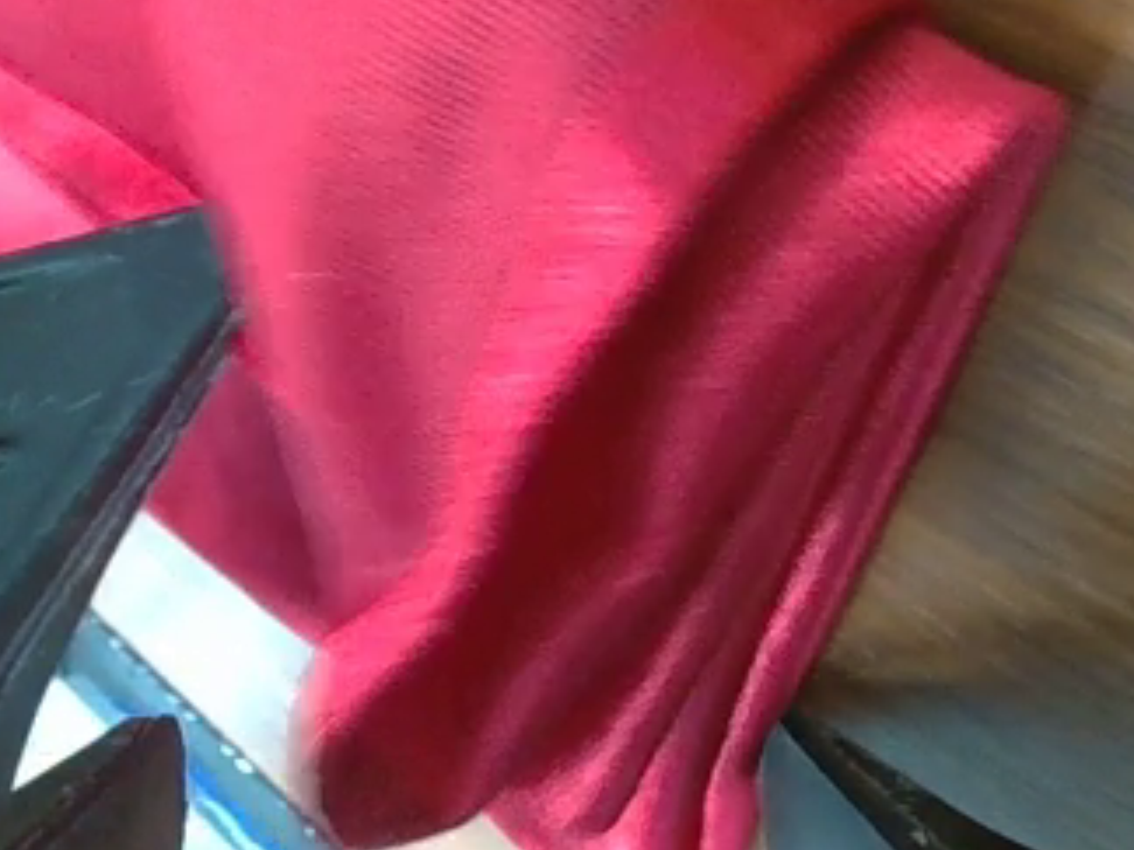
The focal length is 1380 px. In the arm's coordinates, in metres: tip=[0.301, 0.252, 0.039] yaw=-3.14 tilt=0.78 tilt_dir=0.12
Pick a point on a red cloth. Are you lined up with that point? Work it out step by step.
Red cloth: pixel (614, 197)
Where the gripper would land, going straight down: (639, 584)
Offset right in the image ≈ 0.011 m
Offset up in the image ≈ 0.078 m
Image right, in the arm's axes = (cos(yaw), sin(yaw)) = (cos(-3.14), sin(-3.14)) = (-1.000, -0.002)
Image up, in the arm's axes = (-sin(yaw), cos(yaw)) = (0.002, -1.000)
Move = offset right · image right + offset up · image up = 0.011 · (-1.000, -0.002) + 0.078 · (0.002, -1.000) = (-0.011, -0.078) m
Target = tip + move = (0.301, 0.252) + (-0.011, -0.078) = (0.290, 0.174) m
Length of the move = √((-0.011)² + (-0.078)²) = 0.079 m
Lined up (within 0.02 m)? 0.079 ≥ 0.02, so no
